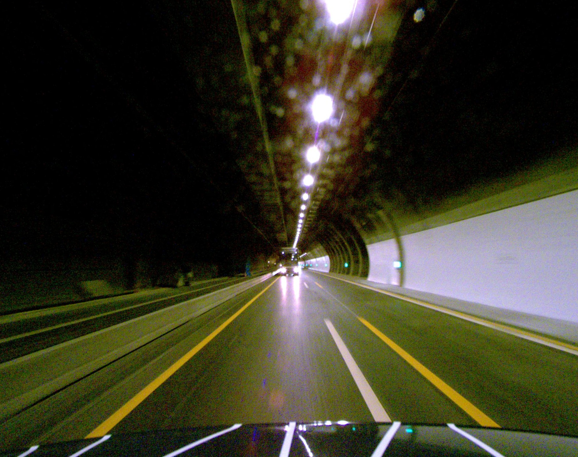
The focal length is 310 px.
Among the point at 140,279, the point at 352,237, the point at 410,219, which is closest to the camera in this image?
the point at 410,219

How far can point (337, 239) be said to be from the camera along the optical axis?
37.5 metres

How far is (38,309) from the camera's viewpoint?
1109 centimetres

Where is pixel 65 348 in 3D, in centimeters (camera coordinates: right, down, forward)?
(-468, 252, 629)

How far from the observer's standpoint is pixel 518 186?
8206mm

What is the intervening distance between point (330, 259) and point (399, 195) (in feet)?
129

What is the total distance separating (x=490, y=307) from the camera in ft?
31.0

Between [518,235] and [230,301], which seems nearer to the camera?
[518,235]

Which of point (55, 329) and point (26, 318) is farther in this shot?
point (26, 318)

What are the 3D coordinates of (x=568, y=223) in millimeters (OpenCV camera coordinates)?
(6439, -87, 7081)

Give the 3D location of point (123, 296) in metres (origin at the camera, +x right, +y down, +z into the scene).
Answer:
(-8.77, 3.63, 16.17)

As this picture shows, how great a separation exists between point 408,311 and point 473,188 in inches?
174

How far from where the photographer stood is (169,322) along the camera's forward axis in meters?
7.17

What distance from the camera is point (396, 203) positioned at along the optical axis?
52.2 ft

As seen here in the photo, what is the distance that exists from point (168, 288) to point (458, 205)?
62.0 feet

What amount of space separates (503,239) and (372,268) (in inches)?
640

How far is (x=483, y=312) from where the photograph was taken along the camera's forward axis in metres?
9.18

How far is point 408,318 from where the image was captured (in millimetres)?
8682

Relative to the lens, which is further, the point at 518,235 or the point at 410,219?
the point at 410,219

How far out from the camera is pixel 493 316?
855 cm

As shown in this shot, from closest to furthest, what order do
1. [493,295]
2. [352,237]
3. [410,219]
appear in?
[493,295]
[410,219]
[352,237]

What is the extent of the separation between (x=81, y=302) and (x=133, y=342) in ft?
35.3

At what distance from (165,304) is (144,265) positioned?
358 inches
